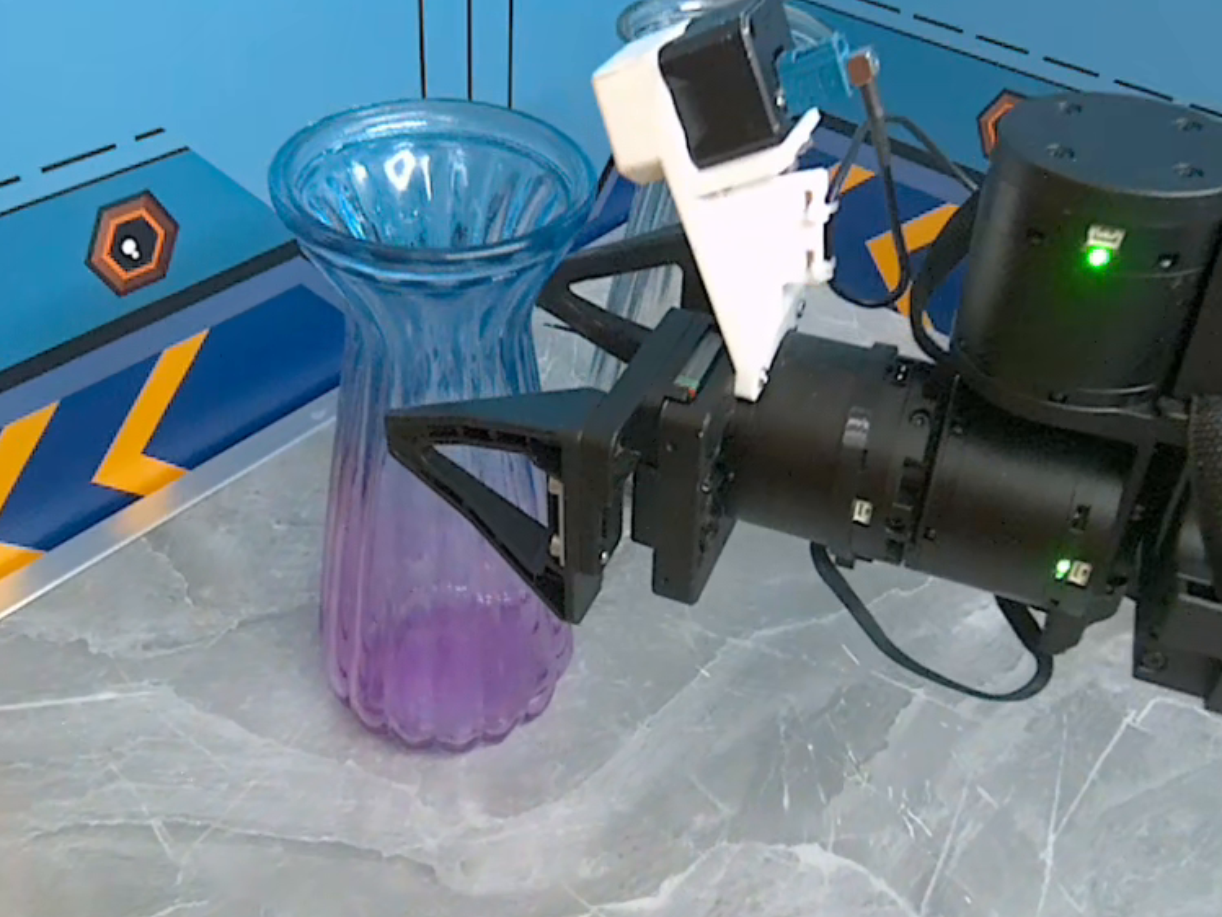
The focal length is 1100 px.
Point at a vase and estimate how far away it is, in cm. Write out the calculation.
Location: (434, 198)
Edges: (431, 100), (431, 748)
Size in the image = 748 - 100 = 648 px
Actual size: about 22.7 cm
Distance from the camera = focal length * actual size / size in the image = 1100 * 22.7 / 648 = 38.5 cm
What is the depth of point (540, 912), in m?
0.406
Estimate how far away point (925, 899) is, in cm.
42.1
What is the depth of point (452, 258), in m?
0.315
